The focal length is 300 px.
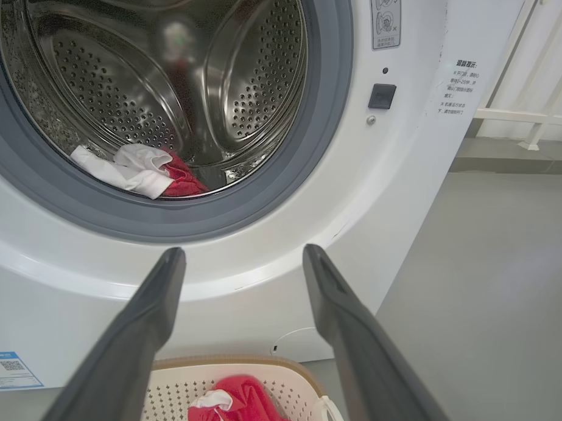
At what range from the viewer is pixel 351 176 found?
33.3 cm

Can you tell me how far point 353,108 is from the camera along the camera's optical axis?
0.961 ft

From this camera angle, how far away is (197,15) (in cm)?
50.3

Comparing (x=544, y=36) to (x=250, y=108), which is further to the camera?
(x=544, y=36)

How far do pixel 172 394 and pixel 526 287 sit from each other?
2.986ft

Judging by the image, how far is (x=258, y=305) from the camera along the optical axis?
1.304 ft

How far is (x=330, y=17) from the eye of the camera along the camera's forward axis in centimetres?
24.3

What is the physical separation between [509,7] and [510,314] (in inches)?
28.58

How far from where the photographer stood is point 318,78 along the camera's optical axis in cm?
27.2

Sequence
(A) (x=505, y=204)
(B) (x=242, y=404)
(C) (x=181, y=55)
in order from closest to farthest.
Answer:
(B) (x=242, y=404)
(C) (x=181, y=55)
(A) (x=505, y=204)

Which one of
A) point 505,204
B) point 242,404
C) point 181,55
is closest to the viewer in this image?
point 242,404

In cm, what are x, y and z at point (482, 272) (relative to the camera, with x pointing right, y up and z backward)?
(55.5, -17.2, -84.7)

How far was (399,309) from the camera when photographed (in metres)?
0.70

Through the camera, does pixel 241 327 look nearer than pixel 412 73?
No

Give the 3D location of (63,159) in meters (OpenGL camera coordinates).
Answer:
(-0.250, 0.059, -0.319)

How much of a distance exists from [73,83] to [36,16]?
0.12 m

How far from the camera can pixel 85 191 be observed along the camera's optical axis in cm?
30.8

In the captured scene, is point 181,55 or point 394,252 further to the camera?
point 181,55

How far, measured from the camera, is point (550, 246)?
988 millimetres

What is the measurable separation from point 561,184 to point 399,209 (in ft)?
5.11

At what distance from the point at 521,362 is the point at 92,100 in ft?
3.35

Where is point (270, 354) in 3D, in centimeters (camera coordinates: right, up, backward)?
(-1.8, -24.1, -48.1)

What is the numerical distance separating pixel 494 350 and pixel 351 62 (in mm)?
685
